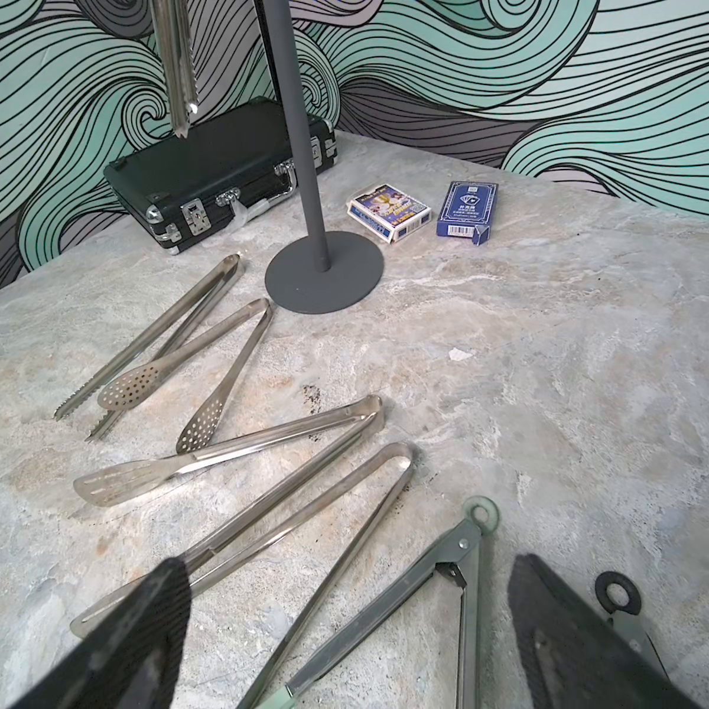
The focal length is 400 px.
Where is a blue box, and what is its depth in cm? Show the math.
Location: (467, 210)
Edge pixels: (442, 206), (492, 215)
Size in pixels = √((492 - 442)² + (215 - 206)²) = 51 px
Physical size ≈ 6.1 cm
Depth = focal length · physical size / size in pixels = 400 · 6.1 / 51 = 47.8 cm
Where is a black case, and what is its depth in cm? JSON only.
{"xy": [175, 183], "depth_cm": 54.1}
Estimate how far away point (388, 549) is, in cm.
28.1
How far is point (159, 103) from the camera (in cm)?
65.4
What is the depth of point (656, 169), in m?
0.47
